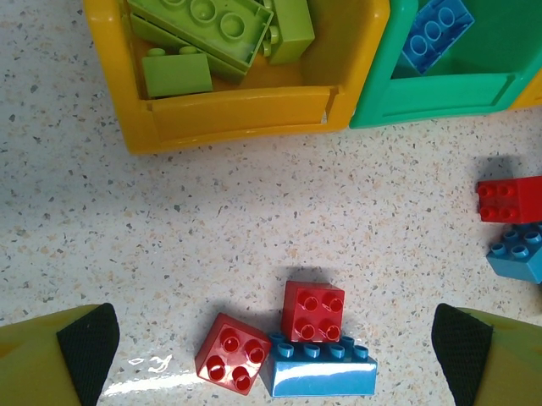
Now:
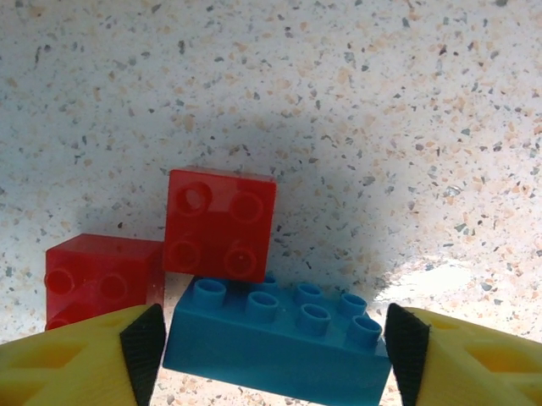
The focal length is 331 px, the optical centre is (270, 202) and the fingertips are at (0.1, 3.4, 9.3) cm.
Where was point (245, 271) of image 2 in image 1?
[336, 337]
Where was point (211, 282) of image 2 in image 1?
[312, 345]
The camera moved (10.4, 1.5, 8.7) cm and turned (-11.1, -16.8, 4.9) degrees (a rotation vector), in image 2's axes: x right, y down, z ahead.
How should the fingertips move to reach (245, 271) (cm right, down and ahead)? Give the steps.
Match in image 1: (336, 337)
Lens distortion: small
Corrected for the turn = (336, 337) rotated by (11.1, 16.8, -4.9) degrees = (449, 267)
Disparity in x = 449 - 245 = 204 px
Pixels from centre = 449 - 270 = 179 px
Depth = (focal length × move right - pixels from centre × move ahead) / disparity = (331 × 10.4 - 179 × 8.7) / 204 = (3442.4 - 1557.3) / 204 = 1885.1 / 204 = 9.2 cm
Right of the camera = (x - centre x) × depth / focal length = (245 - 270) × 9.2 / 331 = -0.7 cm
Down from the camera = (y - centre y) × depth / focal length = (271 - 202) × 9.2 / 331 = 1.9 cm
Offset = (right, down, depth) - fingertips = (-0.7, 1.9, 9.2) - (0.1, 3.4, 9.3) = (-0.8, -1.5, -0.1) cm
Between the fingers? maybe
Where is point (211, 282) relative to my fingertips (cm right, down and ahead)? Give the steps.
Match in image 1: (312, 345)
Lens distortion: small
Corrected for the turn = (312, 345) rotated by (11.1, 16.8, -4.9) degrees = (422, 274)
Disparity in x = 422 - 211 = 211 px
Pixels from centre = 422 - 270 = 152 px
Depth = (focal length × move right - pixels from centre × move ahead) / disparity = (331 × 10.4 - 152 × 8.7) / 211 = (3442.4 - 1322.4) / 211 = 2120 / 211 = 10.0 cm
Right of the camera = (x - centre x) × depth / focal length = (211 - 270) × 10.0 / 331 = -1.8 cm
Down from the camera = (y - centre y) × depth / focal length = (282 - 202) × 10.0 / 331 = 2.4 cm
Offset = (right, down, depth) - fingertips = (-1.8, 2.4, 10.0) - (0.1, 3.4, 9.3) = (-1.9, -1.0, 0.7) cm
Between the fingers? maybe
